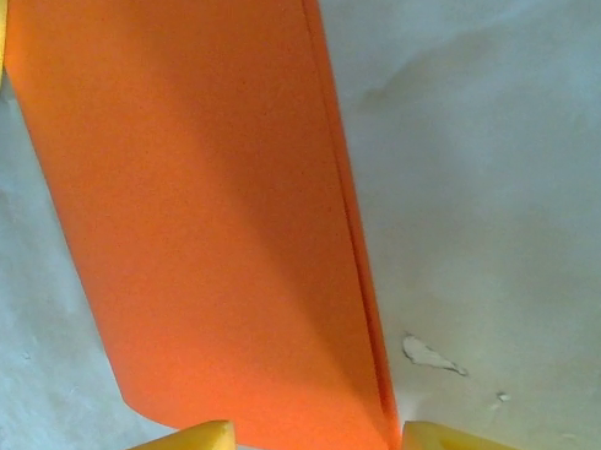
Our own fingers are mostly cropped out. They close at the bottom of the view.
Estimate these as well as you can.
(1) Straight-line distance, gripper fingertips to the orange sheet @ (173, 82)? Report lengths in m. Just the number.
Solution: 0.077
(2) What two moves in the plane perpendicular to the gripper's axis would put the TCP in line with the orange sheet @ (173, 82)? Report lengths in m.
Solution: 0.029 to the left; 0.063 up
